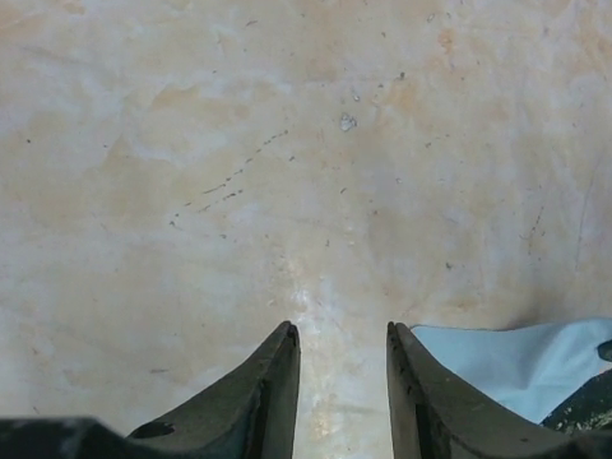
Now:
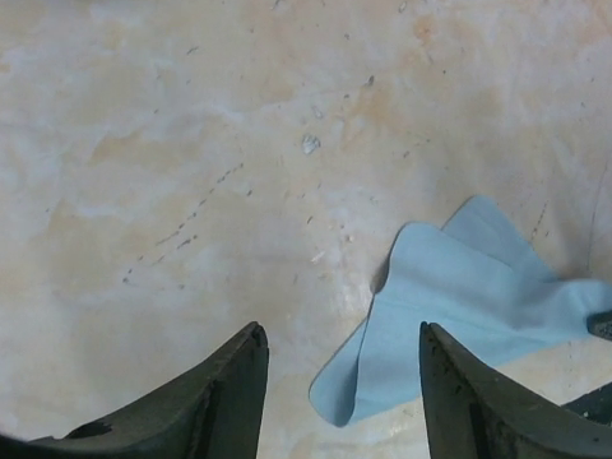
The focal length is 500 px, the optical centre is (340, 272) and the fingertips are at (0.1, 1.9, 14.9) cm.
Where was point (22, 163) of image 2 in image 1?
[86, 99]
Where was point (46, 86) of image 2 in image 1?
[117, 32]
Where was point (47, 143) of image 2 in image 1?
[112, 84]
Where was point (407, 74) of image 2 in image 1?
[432, 75]
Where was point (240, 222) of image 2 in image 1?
[281, 184]
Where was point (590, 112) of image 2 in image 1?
[580, 133]
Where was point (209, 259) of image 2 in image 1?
[251, 214]
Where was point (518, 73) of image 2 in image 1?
[522, 90]
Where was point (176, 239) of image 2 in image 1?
[222, 190]
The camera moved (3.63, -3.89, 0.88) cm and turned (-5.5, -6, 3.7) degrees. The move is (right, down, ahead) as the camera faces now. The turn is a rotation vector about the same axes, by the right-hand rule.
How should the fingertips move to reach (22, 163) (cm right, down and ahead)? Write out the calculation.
Same point in image 1: (86, 99)
Lens distortion: small
With the camera's turn undone = (86, 99) rotated by (5.5, 6, -3.7) degrees = (129, 68)
Disparity in x = 129 - 22 = 107 px
Pixels from centre = 129 - 340 = -211 px
Depth = (focal length * move right - pixels from centre * move ahead) / disparity = (500 * 3.63 - (-211) * 0.88) / 107 = (1815 - (-185.68)) / 107 = 2000.68 / 107 = 18.7 cm
Right of the camera = (x - centre x) * depth / focal length = (22 - 340) * 18.7 / 500 = -11.9 cm
Down from the camera = (y - centre y) * depth / focal length = (163 - 272) * 18.7 / 500 = -4.1 cm
Offset = (right, down, depth) - fingertips = (-11.9, -4.1, 18.7) - (0.1, 1.9, 14.9) = (-12.0, -6.0, 3.8) cm
Is that point where the fingertips would close? no
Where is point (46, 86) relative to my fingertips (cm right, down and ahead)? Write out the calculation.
Same point in image 1: (117, 32)
Lens distortion: small
With the camera's turn undone = (117, 32) rotated by (5.5, 6, -3.7) degrees = (151, -4)
Disparity in x = 151 - 46 = 105 px
Pixels from centre = 151 - 340 = -189 px
Depth = (focal length * move right - pixels from centre * move ahead) / disparity = (500 * 3.63 - (-189) * 0.88) / 105 = (1815 - (-166.32)) / 105 = 1981.32 / 105 = 18.9 cm
Right of the camera ≈ -11.2 cm
Down from the camera ≈ -7.2 cm
Offset = (right, down, depth) - fingertips = (-11.2, -7.2, 18.9) - (0.1, 1.9, 14.9) = (-11.3, -9.1, 4.0) cm
Is that point where the fingertips would close? no
